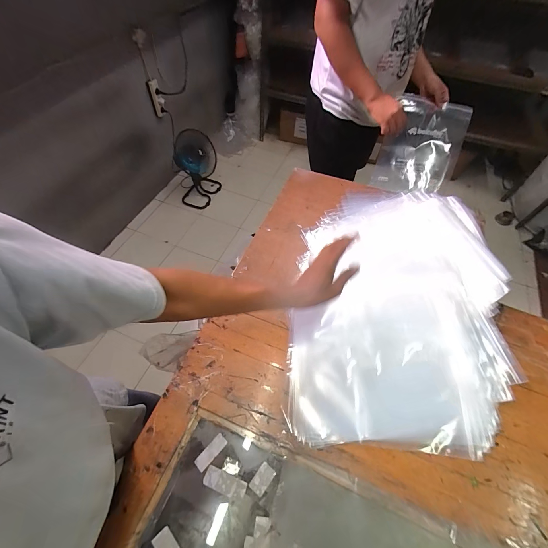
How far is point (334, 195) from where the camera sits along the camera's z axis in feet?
2.651

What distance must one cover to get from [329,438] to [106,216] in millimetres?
1859

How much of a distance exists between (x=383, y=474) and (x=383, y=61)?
1.073 meters

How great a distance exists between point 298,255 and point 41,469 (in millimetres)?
563

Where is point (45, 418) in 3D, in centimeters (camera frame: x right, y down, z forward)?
(-20.2, 12.8, 24.1)

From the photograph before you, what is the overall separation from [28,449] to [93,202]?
166.5 cm

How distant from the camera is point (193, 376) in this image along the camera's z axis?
1.741 ft

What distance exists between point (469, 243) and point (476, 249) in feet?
0.072

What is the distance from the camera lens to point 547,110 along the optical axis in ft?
5.420

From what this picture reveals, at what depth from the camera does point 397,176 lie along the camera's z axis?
41.16 inches

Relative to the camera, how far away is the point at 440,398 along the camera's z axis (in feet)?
1.683

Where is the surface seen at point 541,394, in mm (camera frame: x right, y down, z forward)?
(524, 236, 533)

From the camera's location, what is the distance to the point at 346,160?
115.7 cm

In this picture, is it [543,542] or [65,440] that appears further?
[543,542]

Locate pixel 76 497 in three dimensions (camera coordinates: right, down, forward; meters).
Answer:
(-0.208, 0.235, 0.287)

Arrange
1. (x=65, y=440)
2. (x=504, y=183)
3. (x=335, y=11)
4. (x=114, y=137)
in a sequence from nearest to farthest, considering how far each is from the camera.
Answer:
1. (x=65, y=440)
2. (x=335, y=11)
3. (x=114, y=137)
4. (x=504, y=183)

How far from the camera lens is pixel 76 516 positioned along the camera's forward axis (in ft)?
0.951

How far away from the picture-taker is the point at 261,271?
2.191 feet

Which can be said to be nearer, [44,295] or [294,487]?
[44,295]

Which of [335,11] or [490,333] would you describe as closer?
[490,333]

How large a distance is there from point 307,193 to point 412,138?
1.754ft

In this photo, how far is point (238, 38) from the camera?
1627 millimetres

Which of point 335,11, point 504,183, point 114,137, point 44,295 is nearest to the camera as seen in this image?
point 44,295
